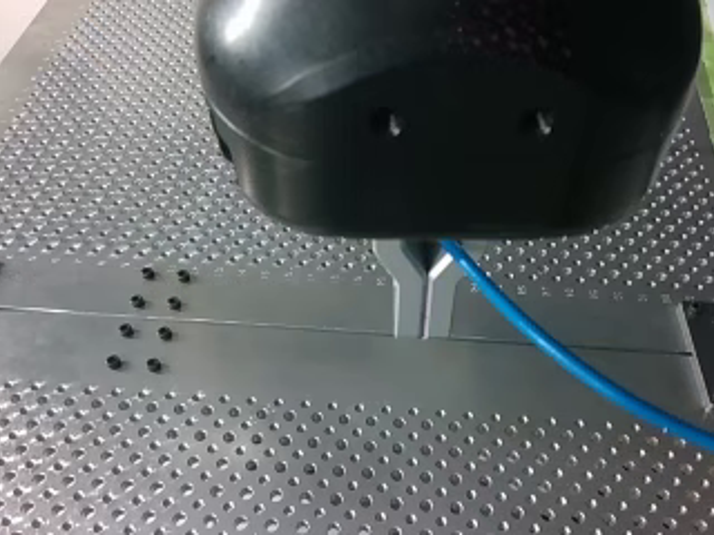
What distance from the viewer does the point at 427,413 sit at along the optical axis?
0.490 meters

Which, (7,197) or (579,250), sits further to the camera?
(7,197)

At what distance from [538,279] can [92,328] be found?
368 mm

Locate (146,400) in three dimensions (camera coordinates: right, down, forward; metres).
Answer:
(-0.154, 0.097, 0.497)

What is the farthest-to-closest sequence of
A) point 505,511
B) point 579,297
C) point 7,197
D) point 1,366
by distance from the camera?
point 7,197, point 579,297, point 1,366, point 505,511

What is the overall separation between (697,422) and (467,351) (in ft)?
0.568

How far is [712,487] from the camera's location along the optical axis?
0.454 meters

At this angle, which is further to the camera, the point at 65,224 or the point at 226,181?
the point at 226,181

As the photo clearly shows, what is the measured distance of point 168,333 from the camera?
534mm

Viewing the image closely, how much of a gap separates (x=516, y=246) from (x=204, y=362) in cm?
28.9

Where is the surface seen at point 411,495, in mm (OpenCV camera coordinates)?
(37, 153, 448)

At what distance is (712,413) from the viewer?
0.490 m

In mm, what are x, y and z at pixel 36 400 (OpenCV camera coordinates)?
(-233, 97, 498)

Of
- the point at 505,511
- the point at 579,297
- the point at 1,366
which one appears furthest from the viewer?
the point at 579,297

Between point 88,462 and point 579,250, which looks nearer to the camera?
point 88,462

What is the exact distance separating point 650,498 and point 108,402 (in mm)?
385

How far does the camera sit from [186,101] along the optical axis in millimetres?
749

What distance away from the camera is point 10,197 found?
0.644 metres

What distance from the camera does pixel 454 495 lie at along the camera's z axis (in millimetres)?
449

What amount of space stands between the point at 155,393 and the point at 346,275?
182 mm

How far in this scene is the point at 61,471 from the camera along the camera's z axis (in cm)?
46.0

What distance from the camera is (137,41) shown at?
83.0cm
